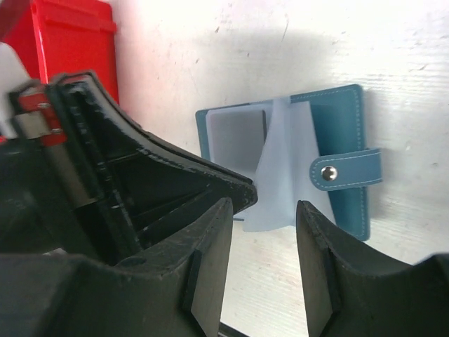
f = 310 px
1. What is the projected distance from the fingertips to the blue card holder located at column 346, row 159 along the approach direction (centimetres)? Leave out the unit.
4.7
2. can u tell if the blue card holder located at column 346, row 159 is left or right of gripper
right
